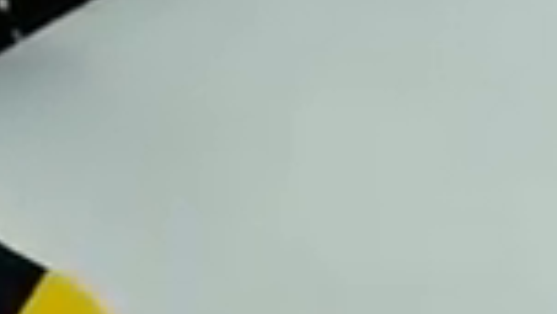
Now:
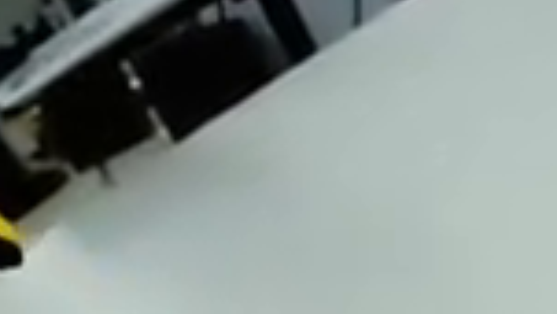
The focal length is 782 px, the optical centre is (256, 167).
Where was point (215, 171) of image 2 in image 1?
[50, 72]
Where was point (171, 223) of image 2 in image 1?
out of view
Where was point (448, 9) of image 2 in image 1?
out of view
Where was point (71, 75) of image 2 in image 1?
out of view
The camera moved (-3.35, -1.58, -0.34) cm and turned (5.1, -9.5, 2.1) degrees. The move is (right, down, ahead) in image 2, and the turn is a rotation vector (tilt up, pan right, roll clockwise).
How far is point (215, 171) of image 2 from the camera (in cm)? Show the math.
Match in image 1: (50, 72)
Lens distortion: too large to triangulate
Depth ≈ 51.1 cm
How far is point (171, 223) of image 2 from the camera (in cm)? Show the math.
Match in image 1: out of view, so can't triangulate
Depth ≈ 46.4 cm
